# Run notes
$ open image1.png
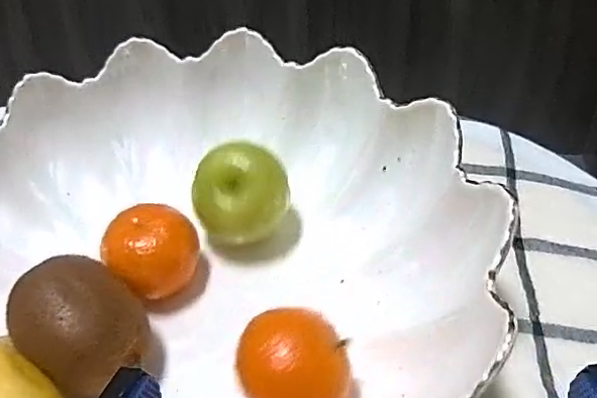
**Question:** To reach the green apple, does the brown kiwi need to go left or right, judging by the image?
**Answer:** right

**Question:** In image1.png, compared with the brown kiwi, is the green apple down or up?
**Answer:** up

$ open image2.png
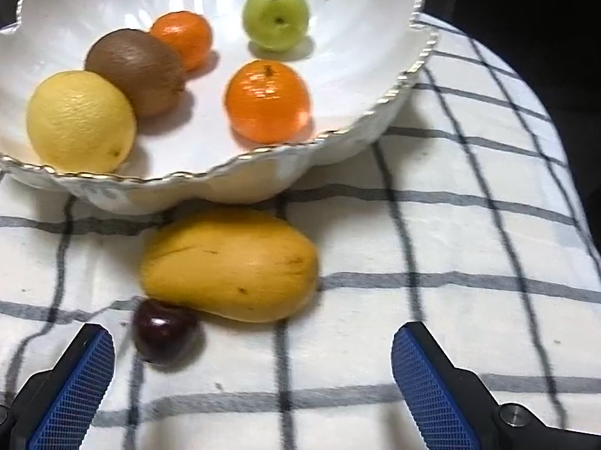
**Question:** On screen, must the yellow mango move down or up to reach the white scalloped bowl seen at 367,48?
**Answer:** up

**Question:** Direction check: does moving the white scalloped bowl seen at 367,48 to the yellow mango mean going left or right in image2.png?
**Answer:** left

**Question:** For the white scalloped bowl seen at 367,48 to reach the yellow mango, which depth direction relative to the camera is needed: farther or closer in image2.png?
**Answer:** closer

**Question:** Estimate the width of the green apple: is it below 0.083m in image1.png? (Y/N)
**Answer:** Y

